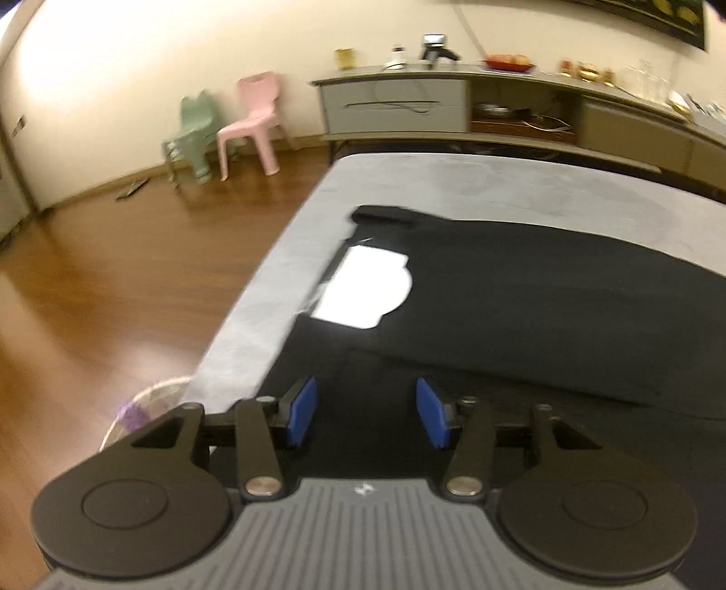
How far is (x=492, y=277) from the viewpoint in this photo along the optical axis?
0.196 m

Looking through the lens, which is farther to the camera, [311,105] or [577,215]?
[311,105]

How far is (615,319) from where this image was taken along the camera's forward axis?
0.160 m

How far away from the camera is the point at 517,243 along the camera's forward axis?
0.213 meters

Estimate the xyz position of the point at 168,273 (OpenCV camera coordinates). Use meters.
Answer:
(-0.745, -0.141, 1.141)

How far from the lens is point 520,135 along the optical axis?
3.605 ft

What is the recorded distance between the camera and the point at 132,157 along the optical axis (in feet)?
6.578

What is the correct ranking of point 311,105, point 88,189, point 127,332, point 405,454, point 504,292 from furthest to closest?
point 88,189
point 311,105
point 127,332
point 504,292
point 405,454

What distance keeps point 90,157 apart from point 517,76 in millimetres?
3220

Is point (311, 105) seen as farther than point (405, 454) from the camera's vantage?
Yes

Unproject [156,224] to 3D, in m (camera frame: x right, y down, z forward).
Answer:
(-1.063, -0.440, 1.474)

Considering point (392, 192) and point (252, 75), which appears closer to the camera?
point (392, 192)

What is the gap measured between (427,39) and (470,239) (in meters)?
1.265

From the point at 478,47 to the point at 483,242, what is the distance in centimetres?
147.8

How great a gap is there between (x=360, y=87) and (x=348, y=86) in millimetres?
51

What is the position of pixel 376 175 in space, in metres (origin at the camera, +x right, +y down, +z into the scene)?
(0.013, -0.146, 0.351)

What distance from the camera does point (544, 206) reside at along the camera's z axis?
10.66 inches

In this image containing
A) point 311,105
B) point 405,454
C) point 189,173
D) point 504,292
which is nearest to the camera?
point 405,454

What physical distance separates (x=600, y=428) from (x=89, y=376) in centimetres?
125.9

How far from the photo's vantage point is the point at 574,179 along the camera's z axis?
302 mm

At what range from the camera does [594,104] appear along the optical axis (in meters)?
0.871

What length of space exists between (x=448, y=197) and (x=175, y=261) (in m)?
1.209

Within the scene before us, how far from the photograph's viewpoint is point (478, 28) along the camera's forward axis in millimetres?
1031
